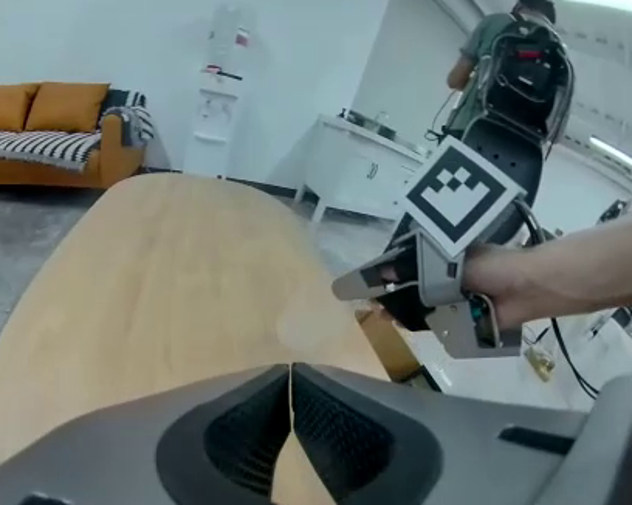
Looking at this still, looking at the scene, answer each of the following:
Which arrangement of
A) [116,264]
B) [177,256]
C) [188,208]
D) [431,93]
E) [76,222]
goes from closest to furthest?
1. [116,264]
2. [177,256]
3. [188,208]
4. [76,222]
5. [431,93]

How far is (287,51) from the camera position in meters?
1.42

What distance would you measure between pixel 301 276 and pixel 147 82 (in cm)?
177.5

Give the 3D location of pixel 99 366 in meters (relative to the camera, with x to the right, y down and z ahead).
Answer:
(-0.218, 0.118, 0.166)

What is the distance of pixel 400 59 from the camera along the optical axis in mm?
1825

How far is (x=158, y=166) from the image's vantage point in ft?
4.92

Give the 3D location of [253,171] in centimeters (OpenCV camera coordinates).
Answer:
(-51.9, -69.1, 186.5)

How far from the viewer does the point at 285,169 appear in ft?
6.49

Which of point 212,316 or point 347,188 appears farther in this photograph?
point 347,188

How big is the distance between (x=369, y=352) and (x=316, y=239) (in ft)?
4.29

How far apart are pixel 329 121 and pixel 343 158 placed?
36.8cm

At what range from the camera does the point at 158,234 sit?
1.226 feet

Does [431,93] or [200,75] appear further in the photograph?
[431,93]

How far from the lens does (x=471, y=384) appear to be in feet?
3.17

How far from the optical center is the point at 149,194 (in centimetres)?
47.9

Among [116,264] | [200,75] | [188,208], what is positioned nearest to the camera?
[116,264]

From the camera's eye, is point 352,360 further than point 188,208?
No

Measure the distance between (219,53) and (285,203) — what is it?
123.4cm

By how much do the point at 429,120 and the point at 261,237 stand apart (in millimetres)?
2742

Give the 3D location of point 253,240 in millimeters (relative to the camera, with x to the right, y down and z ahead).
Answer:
(-131, -25, 478)

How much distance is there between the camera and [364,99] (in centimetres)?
194.5

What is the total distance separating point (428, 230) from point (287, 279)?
0.29 metres

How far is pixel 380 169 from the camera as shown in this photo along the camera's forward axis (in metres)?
1.82
